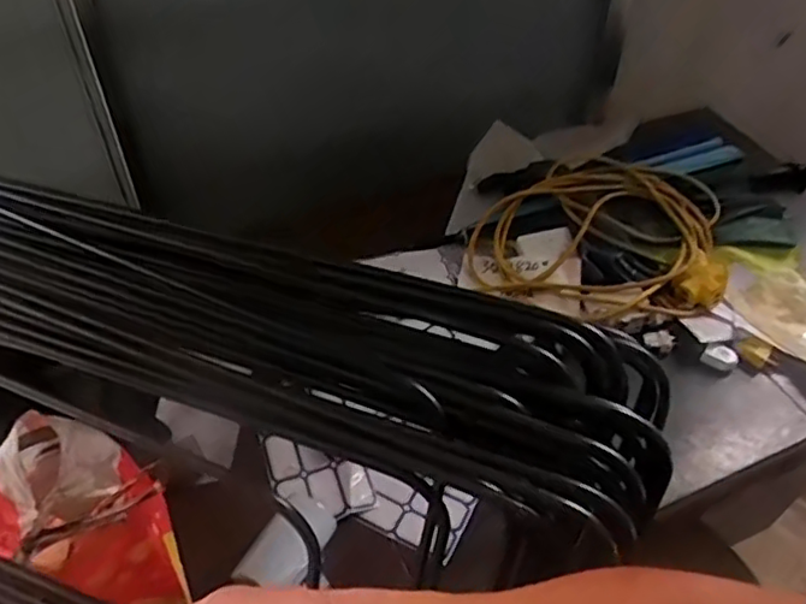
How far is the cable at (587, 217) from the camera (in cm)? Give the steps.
Edge pixels: (479, 221), (726, 285)
Actual size ≈ 40.9 cm
Apparent size = √((726 - 479)² + (285 - 221)²) = 255 px
Focal length ≈ 720 px
Depth = focal length · actual size / apparent size = 720 · 40.9 / 255 = 115.5 cm
